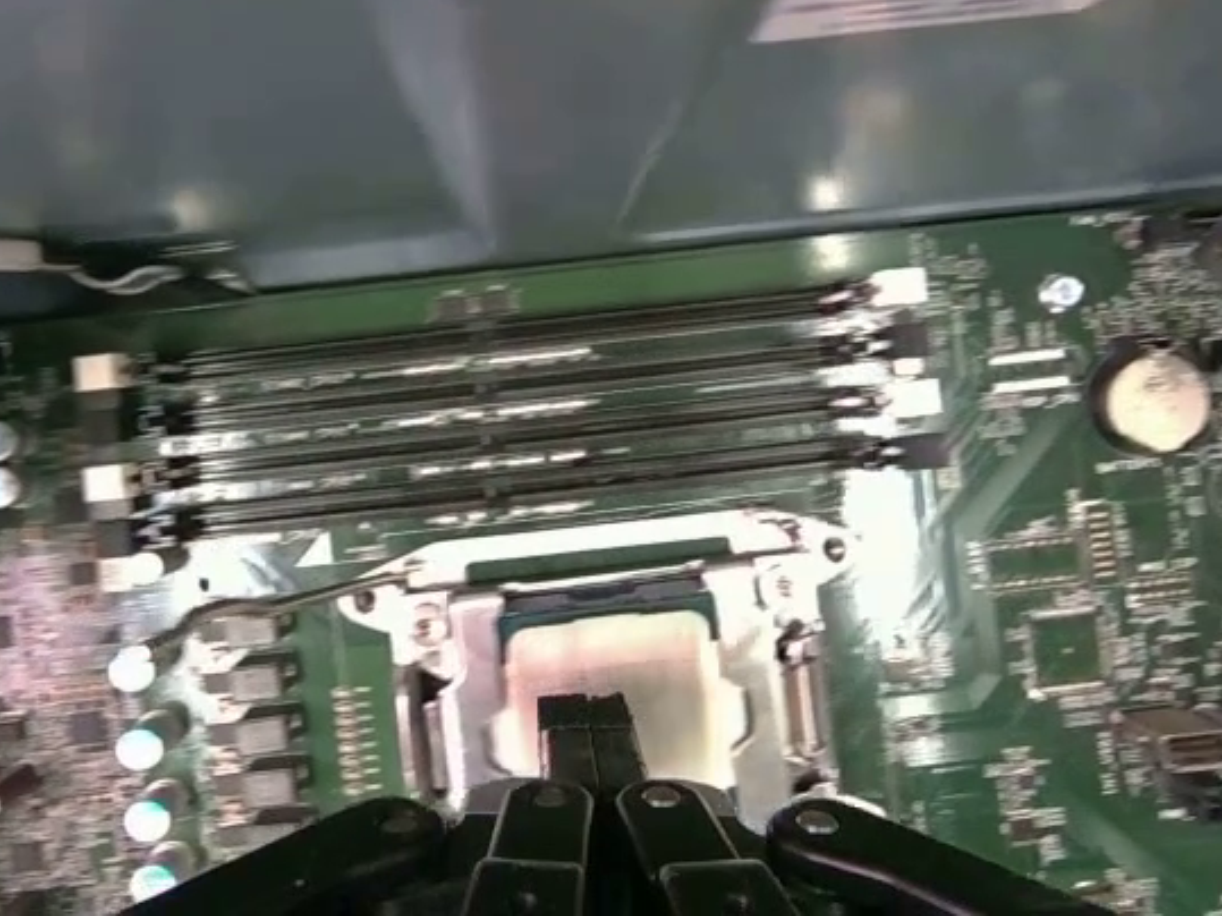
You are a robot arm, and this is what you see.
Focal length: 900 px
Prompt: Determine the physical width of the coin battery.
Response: 2.3 cm

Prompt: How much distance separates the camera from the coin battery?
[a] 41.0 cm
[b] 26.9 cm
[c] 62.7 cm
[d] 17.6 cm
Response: d

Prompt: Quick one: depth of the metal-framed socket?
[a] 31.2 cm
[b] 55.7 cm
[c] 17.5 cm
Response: c

